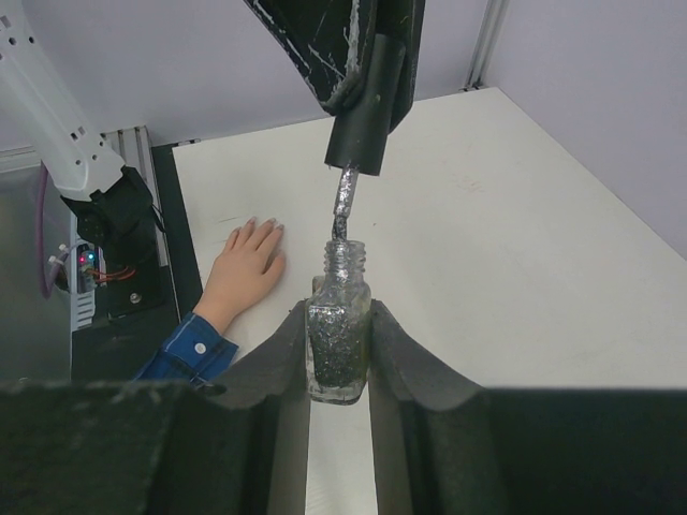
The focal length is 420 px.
depth of the surface at <24, 338>
A. 0.278 m
B. 1.685 m
C. 0.507 m
D. 0.925 m
C. 0.507 m
does the black cap near <362, 118> exceed 0.076 m in distance from the camera
A. Yes
B. No
A. Yes
How far back from the lens is the surface at <210, 291>?
A. 0.515 m
B. 0.868 m
C. 1.463 m
A. 0.515 m
I'd like the distance from the camera to the surface at <155, 89>.
A. 0.375 m
B. 0.732 m
C. 0.192 m
B. 0.732 m
